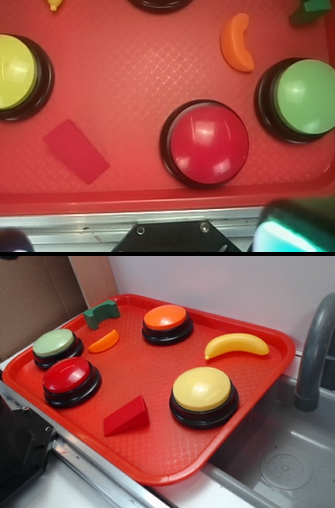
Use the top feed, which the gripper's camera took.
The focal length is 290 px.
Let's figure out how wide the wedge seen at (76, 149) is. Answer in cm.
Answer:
About 3.2 centimeters, judging by the image.
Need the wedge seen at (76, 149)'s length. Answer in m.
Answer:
Best guess, 0.063 meters.
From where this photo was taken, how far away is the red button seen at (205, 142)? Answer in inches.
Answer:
Approximately 10.4 inches.
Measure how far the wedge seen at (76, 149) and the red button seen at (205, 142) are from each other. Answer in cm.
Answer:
Estimated: 12.2 centimeters.
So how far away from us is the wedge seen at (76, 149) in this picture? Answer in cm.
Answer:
The wedge seen at (76, 149) sits about 27.8 centimeters away.
